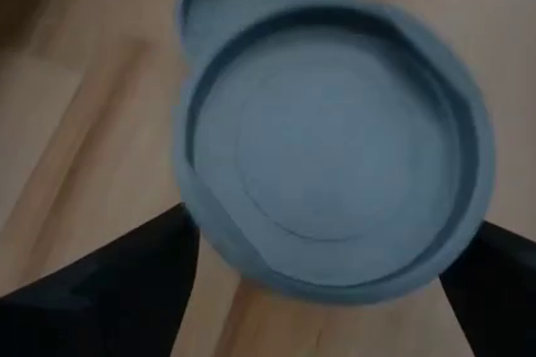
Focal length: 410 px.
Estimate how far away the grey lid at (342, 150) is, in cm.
8.0
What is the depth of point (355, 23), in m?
0.094
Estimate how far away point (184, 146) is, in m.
0.082
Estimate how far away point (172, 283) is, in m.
0.086
